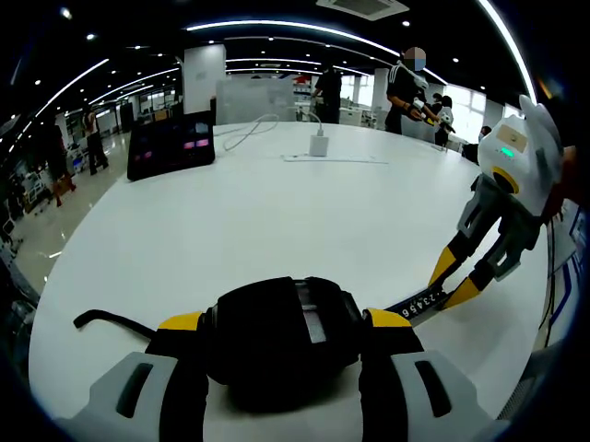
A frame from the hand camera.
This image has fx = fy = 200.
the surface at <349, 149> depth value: 22.2 in
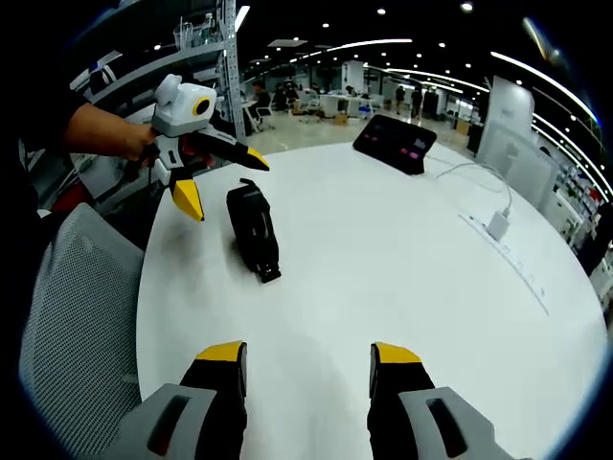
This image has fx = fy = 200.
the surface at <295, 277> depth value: 9.1 in
